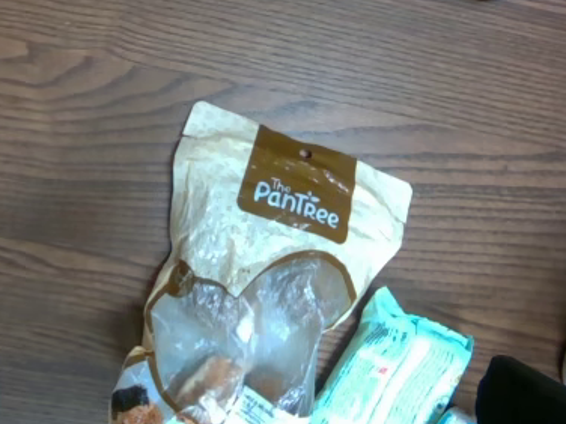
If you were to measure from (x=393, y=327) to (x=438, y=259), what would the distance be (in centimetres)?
6.6

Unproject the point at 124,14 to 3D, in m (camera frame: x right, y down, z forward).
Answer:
(-0.101, -0.126, 0.299)

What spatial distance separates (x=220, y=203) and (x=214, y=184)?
0.01m

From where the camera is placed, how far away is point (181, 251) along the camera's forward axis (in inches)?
11.15

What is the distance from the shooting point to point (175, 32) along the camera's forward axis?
30.6 cm

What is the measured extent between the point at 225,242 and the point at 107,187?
0.09 metres

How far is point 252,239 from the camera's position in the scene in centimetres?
28.2

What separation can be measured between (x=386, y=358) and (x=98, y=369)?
180mm

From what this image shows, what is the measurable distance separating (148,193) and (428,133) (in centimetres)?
19.1

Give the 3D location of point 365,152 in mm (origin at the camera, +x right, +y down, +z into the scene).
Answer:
(53, -39, 334)

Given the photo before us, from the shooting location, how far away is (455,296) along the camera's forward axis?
0.35 meters

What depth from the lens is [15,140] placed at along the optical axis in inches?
11.24

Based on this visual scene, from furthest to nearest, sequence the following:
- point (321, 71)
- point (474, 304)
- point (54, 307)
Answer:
point (474, 304), point (321, 71), point (54, 307)

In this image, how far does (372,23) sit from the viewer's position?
0.33 meters

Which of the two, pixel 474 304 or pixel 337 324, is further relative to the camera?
pixel 474 304

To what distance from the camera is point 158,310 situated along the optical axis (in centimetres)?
28.3

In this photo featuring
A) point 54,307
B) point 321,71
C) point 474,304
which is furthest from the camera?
point 474,304

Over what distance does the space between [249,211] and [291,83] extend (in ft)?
0.31

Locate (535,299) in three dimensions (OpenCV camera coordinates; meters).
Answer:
(0.173, 0.061, 0.362)

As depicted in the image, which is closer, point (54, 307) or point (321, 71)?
point (54, 307)

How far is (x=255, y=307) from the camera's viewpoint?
0.931 ft

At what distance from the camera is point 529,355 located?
1.187 feet
